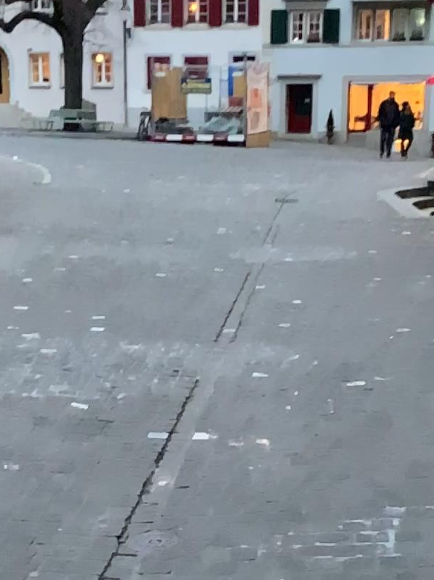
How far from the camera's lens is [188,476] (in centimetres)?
411

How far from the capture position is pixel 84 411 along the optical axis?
4952mm

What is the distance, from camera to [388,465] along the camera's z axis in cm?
415

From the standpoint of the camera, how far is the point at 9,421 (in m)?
4.77

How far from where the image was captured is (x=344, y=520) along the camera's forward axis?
12.0 feet

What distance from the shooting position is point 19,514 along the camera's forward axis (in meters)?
3.74
